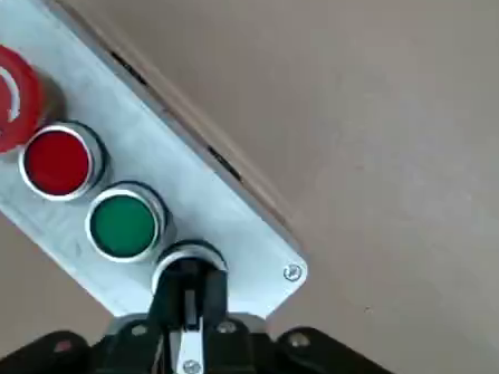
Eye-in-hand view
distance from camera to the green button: 16 centimetres
